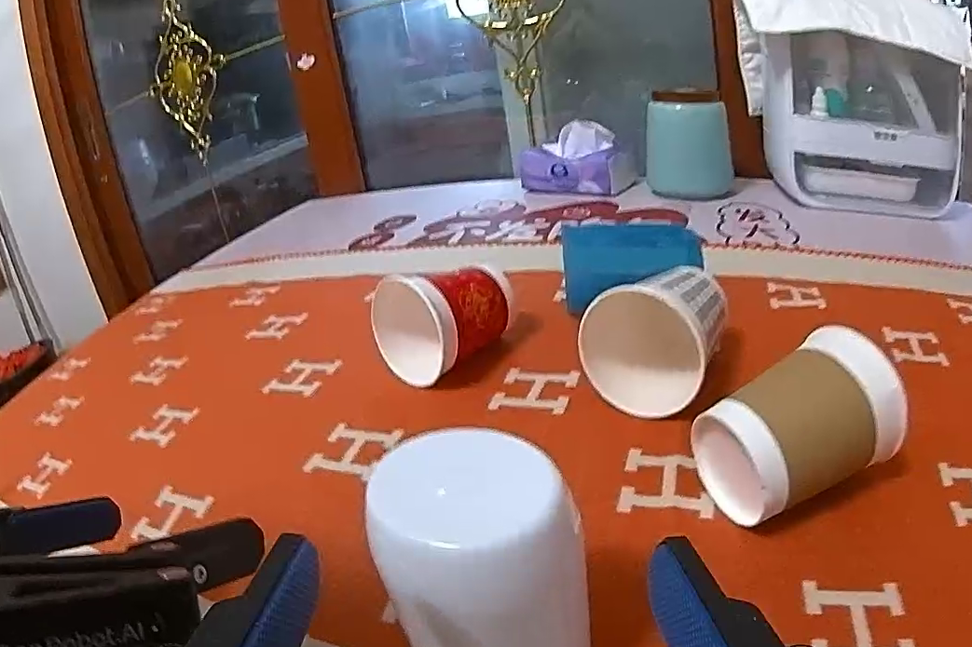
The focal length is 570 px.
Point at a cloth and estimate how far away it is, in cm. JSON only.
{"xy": [273, 380], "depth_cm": 41.6}
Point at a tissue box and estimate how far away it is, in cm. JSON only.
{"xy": [576, 166], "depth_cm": 70.6}
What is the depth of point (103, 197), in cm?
114.6
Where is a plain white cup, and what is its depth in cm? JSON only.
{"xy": [483, 580], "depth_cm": 13.8}
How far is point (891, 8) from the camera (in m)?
0.417
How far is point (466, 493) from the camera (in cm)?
15.0
